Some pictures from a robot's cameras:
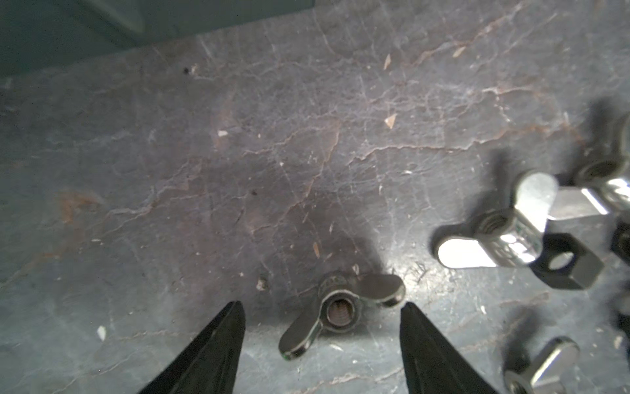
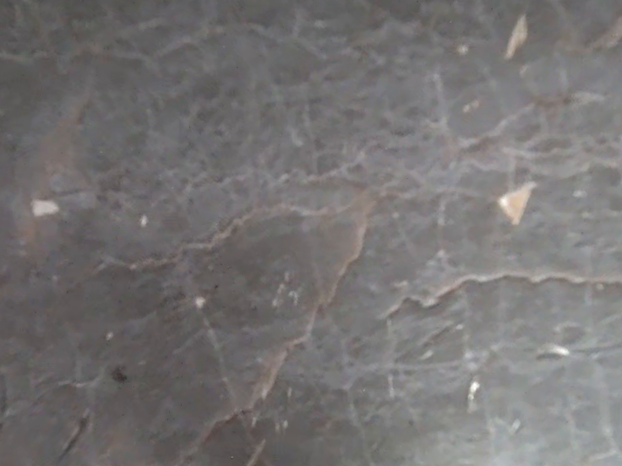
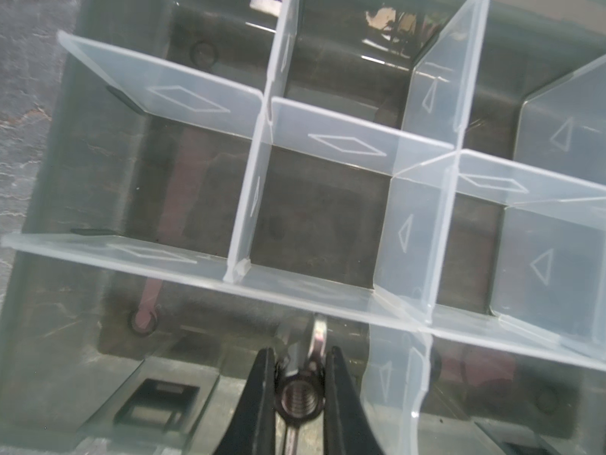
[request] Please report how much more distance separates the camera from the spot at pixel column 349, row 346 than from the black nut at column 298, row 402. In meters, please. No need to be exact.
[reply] 0.07
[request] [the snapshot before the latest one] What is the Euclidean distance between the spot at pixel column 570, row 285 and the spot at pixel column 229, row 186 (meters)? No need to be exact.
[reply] 0.06
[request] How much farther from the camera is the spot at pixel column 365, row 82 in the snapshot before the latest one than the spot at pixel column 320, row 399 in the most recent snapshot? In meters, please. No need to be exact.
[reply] 0.02
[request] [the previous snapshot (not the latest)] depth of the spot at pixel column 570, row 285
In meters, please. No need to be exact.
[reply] 0.10
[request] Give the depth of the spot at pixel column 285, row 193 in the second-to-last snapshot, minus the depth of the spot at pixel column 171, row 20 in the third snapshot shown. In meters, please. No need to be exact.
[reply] -0.05
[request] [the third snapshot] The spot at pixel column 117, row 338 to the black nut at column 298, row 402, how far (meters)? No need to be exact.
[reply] 0.12
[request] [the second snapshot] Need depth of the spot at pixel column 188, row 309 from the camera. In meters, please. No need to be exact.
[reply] 0.09
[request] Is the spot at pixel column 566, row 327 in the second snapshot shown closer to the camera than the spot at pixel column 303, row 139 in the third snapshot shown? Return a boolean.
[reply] True
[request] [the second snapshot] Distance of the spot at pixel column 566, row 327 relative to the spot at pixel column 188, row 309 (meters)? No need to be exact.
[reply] 0.06
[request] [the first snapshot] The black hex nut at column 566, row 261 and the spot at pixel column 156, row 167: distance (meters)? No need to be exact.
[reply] 0.19
